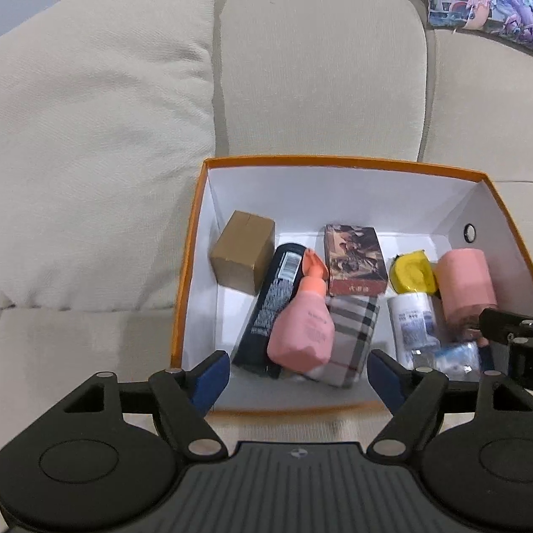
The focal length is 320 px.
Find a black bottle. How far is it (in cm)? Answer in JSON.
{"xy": [273, 303], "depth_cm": 28.6}
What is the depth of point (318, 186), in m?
0.313
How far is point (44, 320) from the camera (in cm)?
30.2
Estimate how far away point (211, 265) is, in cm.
28.3
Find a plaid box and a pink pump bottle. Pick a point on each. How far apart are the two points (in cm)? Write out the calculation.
Plaid box: at (349, 337), depth ≈ 28.1 cm
Pink pump bottle: at (303, 329), depth ≈ 24.3 cm
Difference across the image ≈ 4.4 cm
Depth difference = 28.1 - 24.3 = 3.8 cm
Total distance = sqrt(difference across the image^2 + depth difference^2) = sqrt(4.4^2 + 3.8^2) = 5.8 cm
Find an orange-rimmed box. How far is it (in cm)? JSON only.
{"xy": [187, 269], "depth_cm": 20.9}
